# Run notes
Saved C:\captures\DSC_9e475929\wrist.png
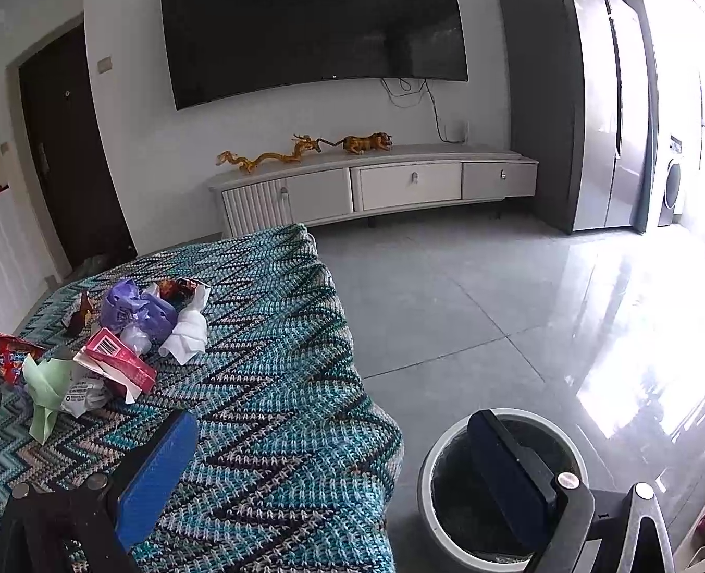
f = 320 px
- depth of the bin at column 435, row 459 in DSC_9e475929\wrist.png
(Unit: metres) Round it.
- 0.37 m.
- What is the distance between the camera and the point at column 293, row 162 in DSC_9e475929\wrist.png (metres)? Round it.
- 1.44 m.
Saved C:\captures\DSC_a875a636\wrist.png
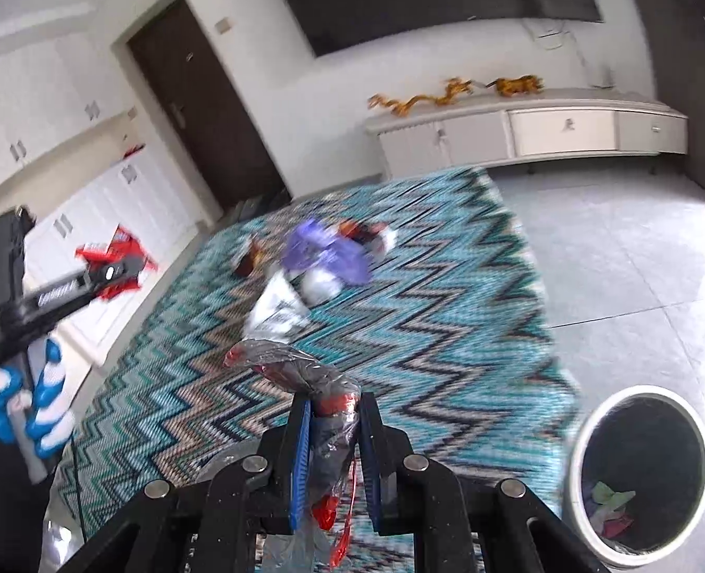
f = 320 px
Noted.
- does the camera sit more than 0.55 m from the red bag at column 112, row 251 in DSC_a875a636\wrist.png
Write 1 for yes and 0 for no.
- 0
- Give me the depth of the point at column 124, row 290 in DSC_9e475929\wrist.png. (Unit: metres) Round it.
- I'd say 0.25 m.
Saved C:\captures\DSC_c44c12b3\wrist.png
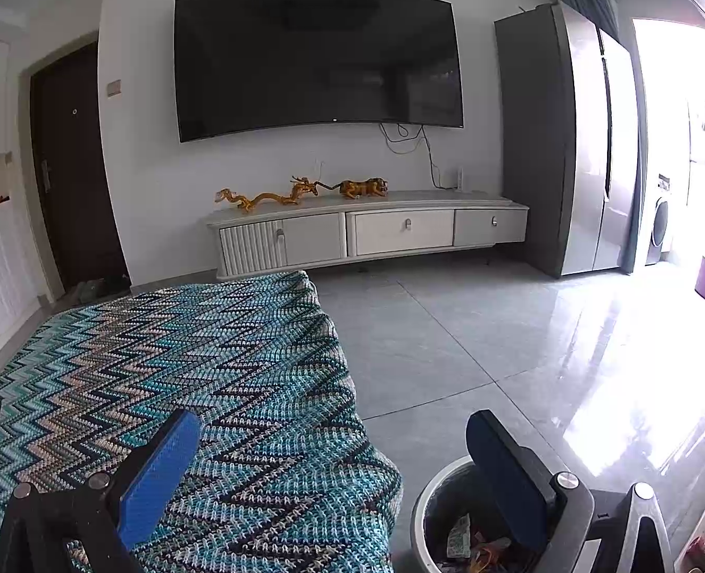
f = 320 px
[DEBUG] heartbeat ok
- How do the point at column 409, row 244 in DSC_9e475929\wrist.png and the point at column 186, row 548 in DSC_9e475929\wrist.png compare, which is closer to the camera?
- The point at column 186, row 548 in DSC_9e475929\wrist.png is in front.
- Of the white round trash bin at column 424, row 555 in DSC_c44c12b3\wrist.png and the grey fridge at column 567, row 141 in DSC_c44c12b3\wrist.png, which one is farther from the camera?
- The grey fridge sits farther back.
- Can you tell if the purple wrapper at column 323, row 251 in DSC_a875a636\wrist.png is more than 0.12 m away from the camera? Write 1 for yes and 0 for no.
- 1
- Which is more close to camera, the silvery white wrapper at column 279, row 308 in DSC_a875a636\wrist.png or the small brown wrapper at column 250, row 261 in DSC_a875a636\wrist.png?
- The silvery white wrapper is in front.
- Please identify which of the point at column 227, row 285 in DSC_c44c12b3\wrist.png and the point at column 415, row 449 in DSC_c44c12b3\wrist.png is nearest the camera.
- The point at column 227, row 285 in DSC_c44c12b3\wrist.png is closest.
